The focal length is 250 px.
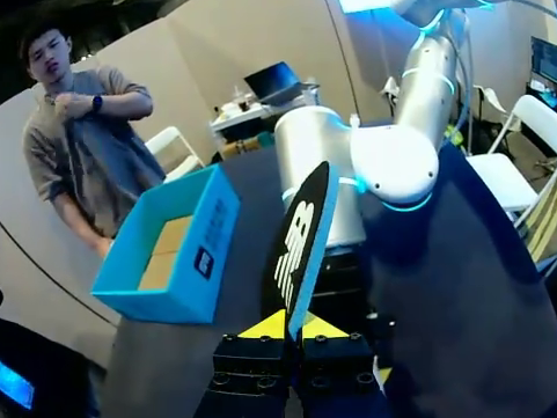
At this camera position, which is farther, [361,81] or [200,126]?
[200,126]

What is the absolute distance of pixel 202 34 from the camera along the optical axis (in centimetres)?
178.5

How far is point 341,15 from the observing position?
142.1 centimetres

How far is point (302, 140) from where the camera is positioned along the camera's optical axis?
289mm

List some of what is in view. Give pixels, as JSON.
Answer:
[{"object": "insole", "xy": [302, 240]}]

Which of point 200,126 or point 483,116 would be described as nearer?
point 483,116

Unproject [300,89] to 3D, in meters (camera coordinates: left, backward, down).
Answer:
(-0.136, -1.492, -0.795)

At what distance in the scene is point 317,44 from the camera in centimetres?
166.5

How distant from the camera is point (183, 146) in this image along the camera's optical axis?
2235 mm

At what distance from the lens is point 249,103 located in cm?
162.1

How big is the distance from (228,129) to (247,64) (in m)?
0.76

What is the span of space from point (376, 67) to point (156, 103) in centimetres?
198.9

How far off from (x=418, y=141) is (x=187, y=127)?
240.2 cm

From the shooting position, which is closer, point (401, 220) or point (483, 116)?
point (401, 220)

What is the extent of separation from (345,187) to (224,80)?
227.3cm

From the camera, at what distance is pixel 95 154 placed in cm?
67.6

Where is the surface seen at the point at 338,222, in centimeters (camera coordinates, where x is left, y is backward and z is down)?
(-6.7, -26.9, 1.5)

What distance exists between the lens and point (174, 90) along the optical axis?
205.4 cm
